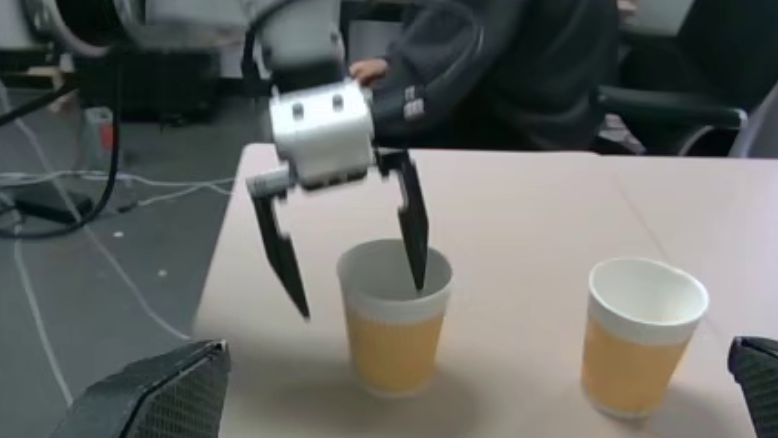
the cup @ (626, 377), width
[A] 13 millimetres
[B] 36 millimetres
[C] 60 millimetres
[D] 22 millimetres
C
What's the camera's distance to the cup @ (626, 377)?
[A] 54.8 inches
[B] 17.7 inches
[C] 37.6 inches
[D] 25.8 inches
B
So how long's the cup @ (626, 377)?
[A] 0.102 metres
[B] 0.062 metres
A
